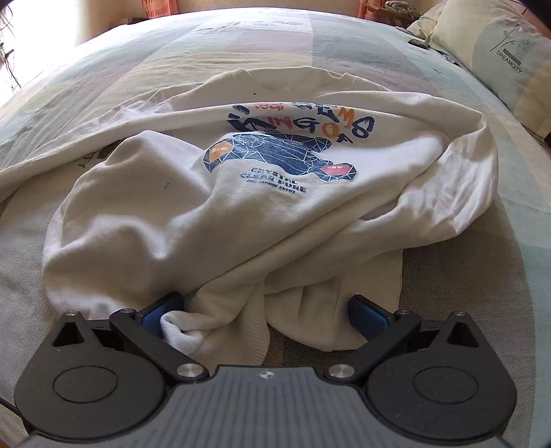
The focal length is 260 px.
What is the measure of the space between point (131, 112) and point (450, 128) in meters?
0.380

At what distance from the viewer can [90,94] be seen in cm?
32.9

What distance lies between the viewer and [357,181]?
13.8 cm

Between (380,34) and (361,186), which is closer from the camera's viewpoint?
(361,186)

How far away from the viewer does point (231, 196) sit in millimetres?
123

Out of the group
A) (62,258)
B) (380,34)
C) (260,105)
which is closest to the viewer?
(62,258)

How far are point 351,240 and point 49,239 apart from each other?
0.206m

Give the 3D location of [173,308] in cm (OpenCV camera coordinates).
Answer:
(-4.4, 3.3, 11.1)

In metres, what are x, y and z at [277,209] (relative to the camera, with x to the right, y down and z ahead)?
(0.005, -0.014, 0.125)

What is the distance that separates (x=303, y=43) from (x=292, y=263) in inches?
20.48

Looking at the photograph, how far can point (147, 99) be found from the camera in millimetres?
286

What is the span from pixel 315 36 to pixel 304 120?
477 millimetres

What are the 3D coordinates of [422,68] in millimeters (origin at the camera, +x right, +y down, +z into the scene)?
(354, -385, 411)

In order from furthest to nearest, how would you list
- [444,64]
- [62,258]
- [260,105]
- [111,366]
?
[444,64] > [260,105] > [62,258] > [111,366]

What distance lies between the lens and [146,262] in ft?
0.388

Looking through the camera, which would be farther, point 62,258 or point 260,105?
point 260,105

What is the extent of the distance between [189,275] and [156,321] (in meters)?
0.028

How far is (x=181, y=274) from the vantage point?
0.387ft

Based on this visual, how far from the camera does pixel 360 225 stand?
13.4 cm

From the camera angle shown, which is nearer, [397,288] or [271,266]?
[271,266]

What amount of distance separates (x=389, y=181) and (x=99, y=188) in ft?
0.600

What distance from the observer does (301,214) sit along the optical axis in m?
0.125

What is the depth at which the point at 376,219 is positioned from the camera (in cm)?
13.5
